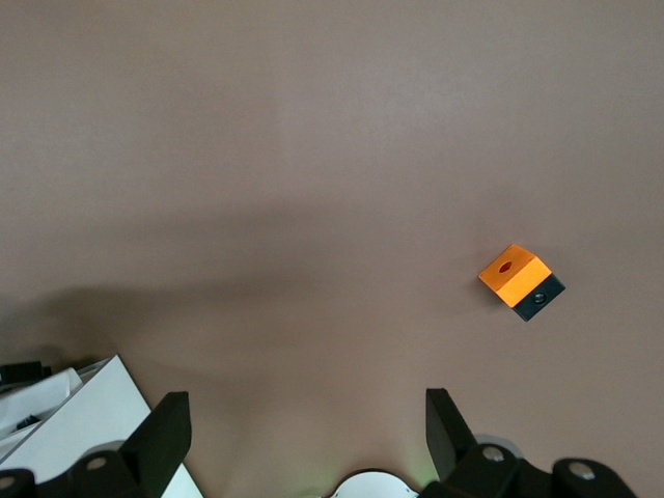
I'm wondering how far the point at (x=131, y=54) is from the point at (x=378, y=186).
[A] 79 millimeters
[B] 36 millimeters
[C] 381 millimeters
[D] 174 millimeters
C
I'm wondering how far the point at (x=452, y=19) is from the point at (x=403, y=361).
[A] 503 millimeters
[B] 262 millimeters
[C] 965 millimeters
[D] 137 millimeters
A
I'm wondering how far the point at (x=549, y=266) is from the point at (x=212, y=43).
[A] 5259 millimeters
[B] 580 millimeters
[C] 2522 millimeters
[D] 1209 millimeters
B
